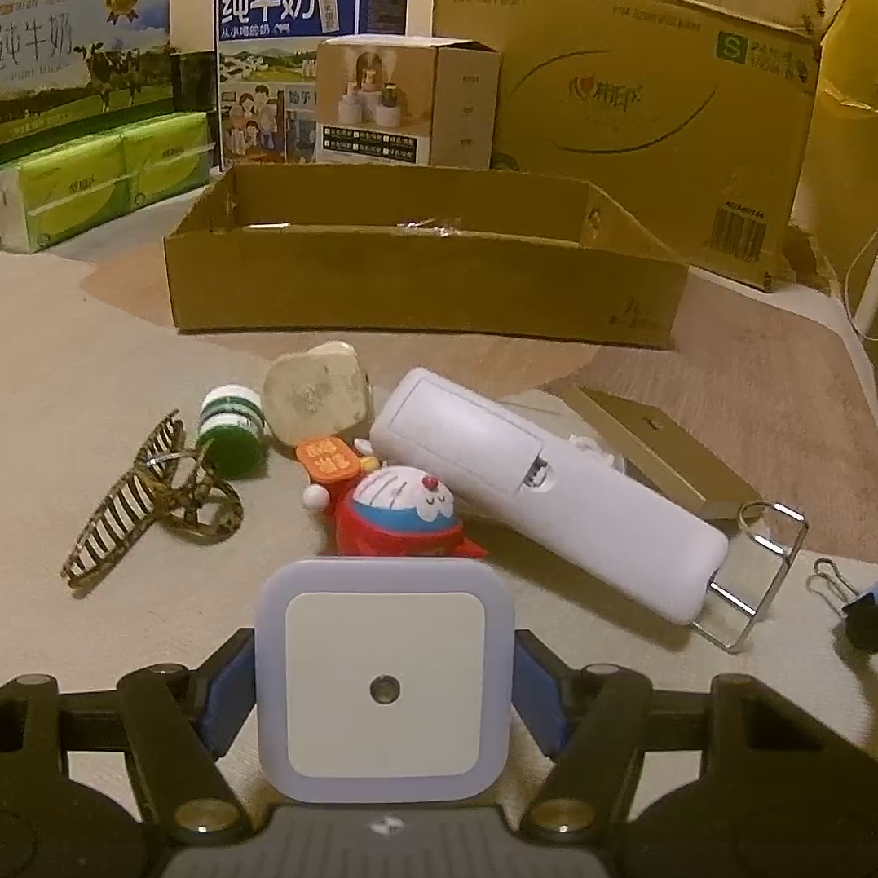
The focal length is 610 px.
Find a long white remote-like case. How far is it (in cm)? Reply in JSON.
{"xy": [531, 478], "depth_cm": 21.6}
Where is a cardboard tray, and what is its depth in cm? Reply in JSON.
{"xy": [300, 246], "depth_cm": 33.3}
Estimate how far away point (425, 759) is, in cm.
12.9
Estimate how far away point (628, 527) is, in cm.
20.8
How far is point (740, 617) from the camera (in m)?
0.224
